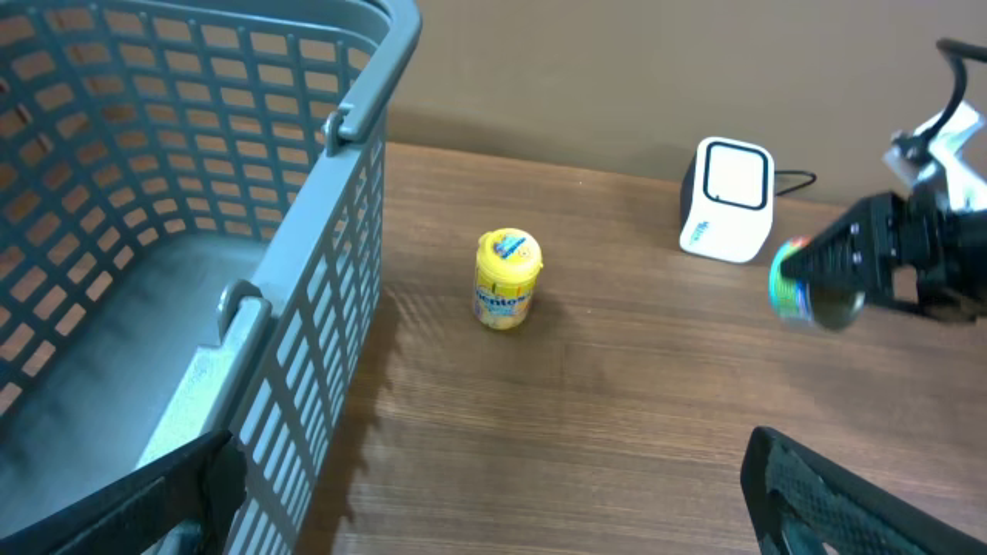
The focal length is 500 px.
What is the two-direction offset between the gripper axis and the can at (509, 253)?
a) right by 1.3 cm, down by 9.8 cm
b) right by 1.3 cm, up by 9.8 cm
a) right by 1.3 cm, down by 9.8 cm
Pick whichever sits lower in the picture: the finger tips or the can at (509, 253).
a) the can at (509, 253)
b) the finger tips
b) the finger tips
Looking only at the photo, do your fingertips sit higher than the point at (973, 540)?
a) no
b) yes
b) yes
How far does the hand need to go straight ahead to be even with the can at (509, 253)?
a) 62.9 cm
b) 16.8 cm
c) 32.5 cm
c) 32.5 cm
